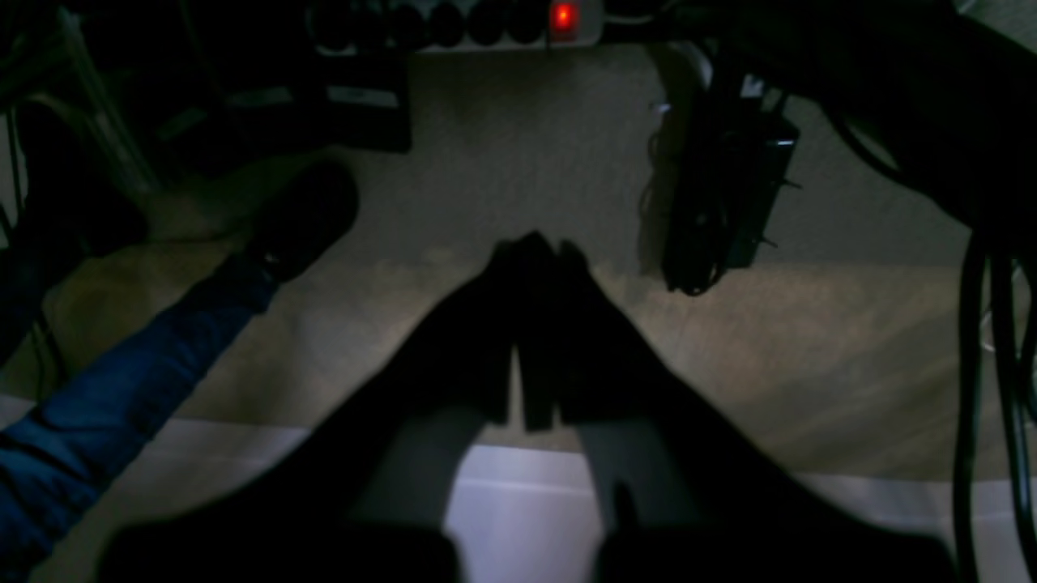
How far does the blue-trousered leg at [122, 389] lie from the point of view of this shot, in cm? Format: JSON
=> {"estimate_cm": 46.4}
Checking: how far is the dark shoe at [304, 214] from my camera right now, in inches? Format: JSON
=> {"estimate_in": 25.0}
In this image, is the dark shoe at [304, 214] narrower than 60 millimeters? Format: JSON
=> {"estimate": false}
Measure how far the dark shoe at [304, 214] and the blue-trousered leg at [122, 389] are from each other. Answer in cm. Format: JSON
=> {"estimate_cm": 29.8}
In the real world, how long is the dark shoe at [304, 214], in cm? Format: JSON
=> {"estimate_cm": 19.0}
